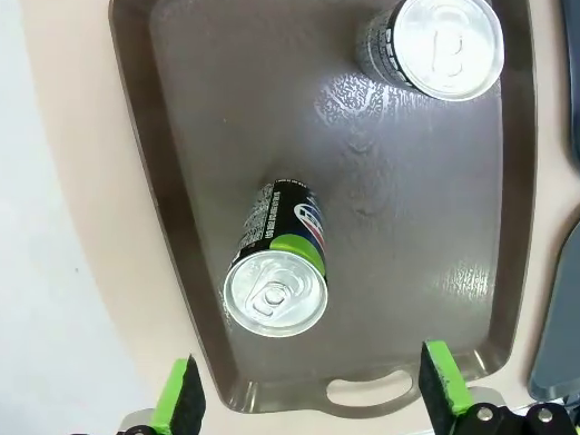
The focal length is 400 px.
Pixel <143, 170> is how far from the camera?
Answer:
0.294 m
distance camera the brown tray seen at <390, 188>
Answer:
0.298 m
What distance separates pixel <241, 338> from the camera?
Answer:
0.352 m
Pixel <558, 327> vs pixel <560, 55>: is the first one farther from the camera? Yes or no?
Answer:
Yes
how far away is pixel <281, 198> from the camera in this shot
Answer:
0.250 m
